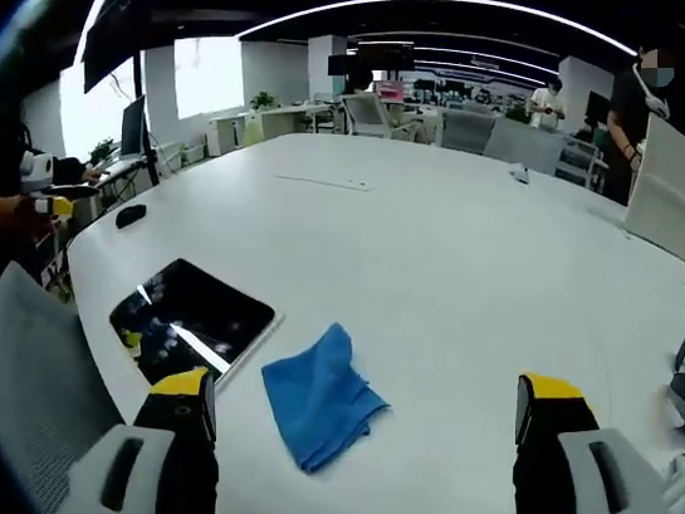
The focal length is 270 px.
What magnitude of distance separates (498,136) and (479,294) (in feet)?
4.847

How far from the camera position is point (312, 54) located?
4956 mm

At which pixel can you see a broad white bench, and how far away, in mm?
(439, 268), 342 mm

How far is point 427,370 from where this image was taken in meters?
0.217

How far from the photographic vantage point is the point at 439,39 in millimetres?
4270

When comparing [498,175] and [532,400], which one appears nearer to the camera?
[532,400]

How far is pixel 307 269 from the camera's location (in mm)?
348

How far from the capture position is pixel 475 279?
31.8 centimetres

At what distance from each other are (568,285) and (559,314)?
80 mm

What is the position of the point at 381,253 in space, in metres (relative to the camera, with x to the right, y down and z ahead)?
(0.055, -0.005, 0.373)

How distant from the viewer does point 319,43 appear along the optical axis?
4.733m

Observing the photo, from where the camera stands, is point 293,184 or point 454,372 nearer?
point 454,372

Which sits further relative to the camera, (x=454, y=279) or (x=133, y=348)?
(x=454, y=279)

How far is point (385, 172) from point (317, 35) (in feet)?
21.624

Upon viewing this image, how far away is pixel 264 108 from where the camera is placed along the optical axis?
3.892 metres

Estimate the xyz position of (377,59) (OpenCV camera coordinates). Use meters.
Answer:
(0.375, -2.211, 2.339)

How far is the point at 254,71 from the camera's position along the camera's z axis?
177.69 inches

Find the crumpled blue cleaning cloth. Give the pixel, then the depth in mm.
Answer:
(319,396), 186 mm

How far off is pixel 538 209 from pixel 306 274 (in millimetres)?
568
